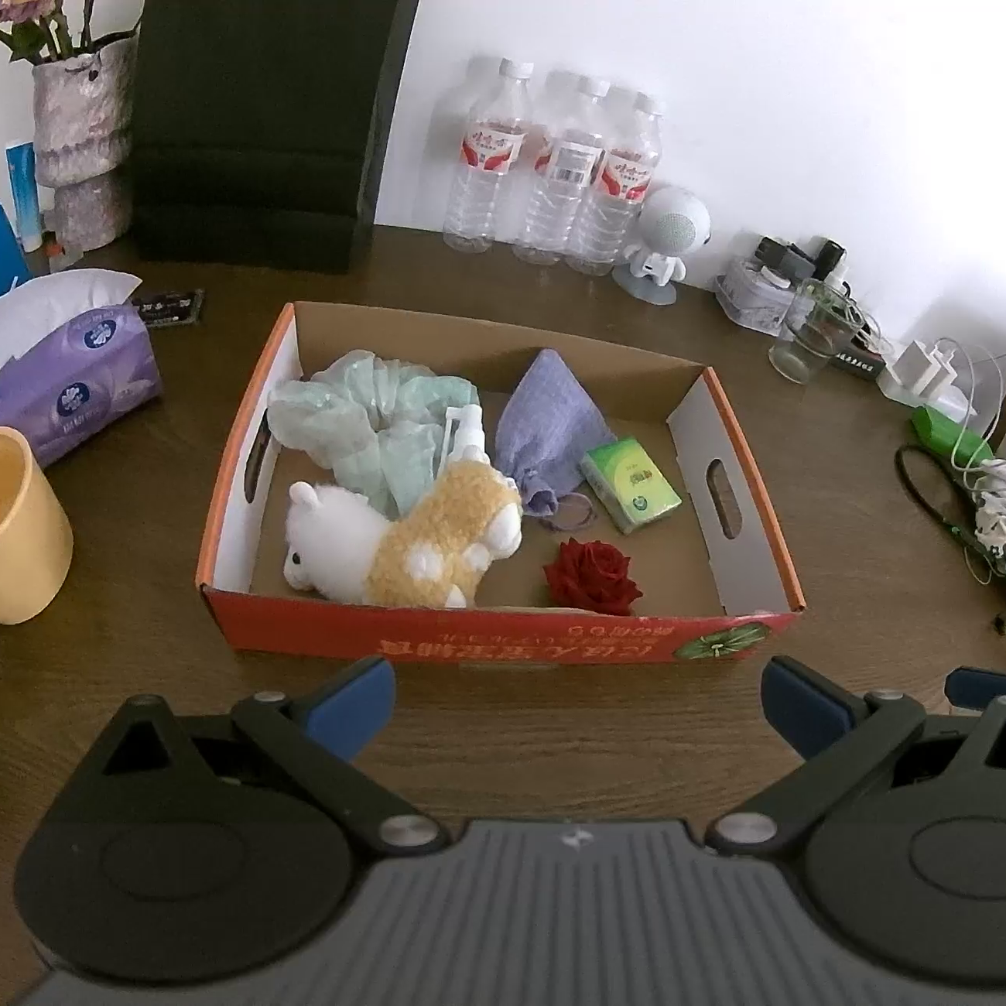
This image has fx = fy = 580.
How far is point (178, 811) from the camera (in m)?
0.05
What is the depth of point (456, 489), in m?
0.30
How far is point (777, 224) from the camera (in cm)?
64.8
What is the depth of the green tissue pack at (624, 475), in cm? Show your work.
True size ≈ 6.9 cm
Edges: (604, 444), (654, 521)
Size in the image = √((654 − 604)² + (521 − 444)²) = 92 px
Distance = focal length × true size ÷ size in the image = 580 × 6.9 ÷ 92 = 43.5 cm
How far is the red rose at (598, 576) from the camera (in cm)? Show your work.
True size ≈ 5.9 cm
Edges: (543, 567), (636, 583)
Size in the image = √((636 − 543)² + (583 − 567)²) = 94 px
Distance = focal length × true size ÷ size in the image = 580 × 5.9 ÷ 94 = 36.4 cm
